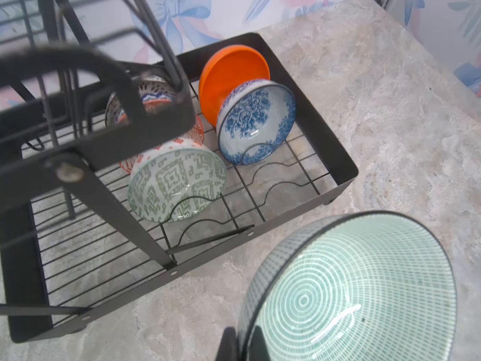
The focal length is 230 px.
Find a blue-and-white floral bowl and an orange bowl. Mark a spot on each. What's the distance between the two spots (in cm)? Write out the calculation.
Blue-and-white floral bowl: pixel (256, 125), depth ≈ 35.9 cm
Orange bowl: pixel (230, 71), depth ≈ 33.3 cm
Difference across the image ≈ 7.6 cm
Depth difference = 35.9 − 33.3 = 2.6 cm
Straight-line distance = √(difference across the image² + depth difference²) = √(7.6² + 2.6²) = 8.0 cm
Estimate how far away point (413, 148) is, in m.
0.378
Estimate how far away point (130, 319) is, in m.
0.284
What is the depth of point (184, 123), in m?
0.096
